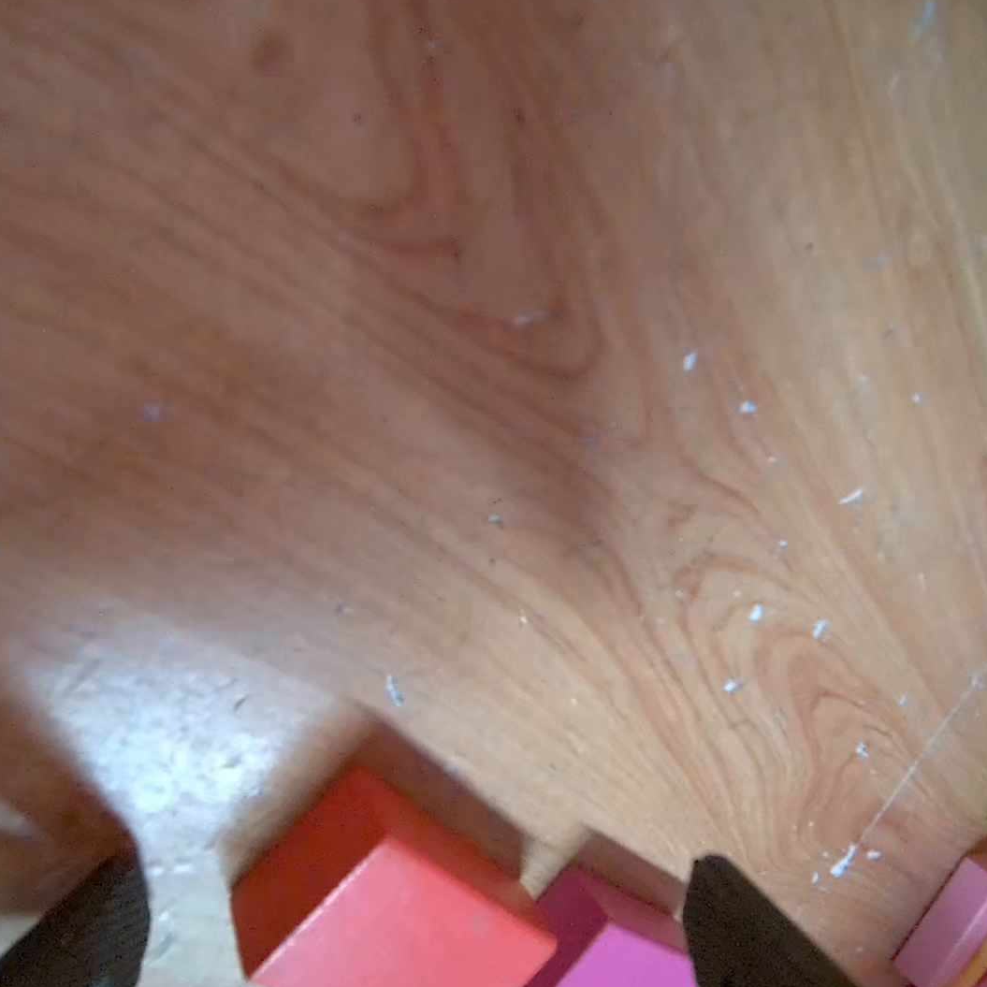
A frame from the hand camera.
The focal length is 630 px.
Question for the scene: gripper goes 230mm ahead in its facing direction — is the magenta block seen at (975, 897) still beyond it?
No
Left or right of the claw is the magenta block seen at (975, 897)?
right
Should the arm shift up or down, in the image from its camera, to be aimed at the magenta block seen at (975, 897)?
down
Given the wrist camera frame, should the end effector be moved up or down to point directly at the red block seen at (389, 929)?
down
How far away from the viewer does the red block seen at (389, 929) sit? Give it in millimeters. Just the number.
104
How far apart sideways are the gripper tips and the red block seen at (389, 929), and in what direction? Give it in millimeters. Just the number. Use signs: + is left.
3
